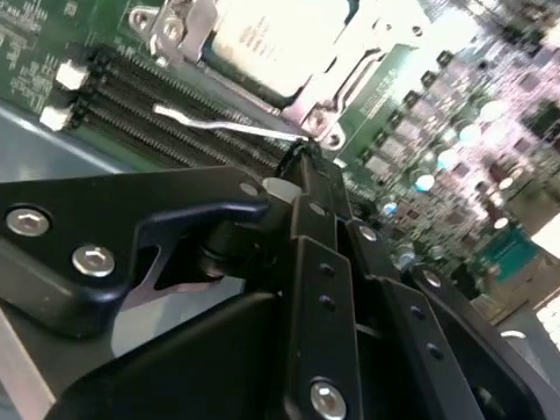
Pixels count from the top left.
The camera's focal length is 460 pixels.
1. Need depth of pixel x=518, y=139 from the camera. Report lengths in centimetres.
20.6 centimetres.
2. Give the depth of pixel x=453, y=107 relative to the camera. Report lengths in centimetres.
19.8 centimetres.
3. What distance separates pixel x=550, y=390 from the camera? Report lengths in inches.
3.8 inches.
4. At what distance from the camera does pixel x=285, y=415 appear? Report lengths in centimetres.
6.2 centimetres.
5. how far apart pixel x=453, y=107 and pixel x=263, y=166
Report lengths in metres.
0.088 metres.
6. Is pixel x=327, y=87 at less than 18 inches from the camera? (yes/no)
Yes.
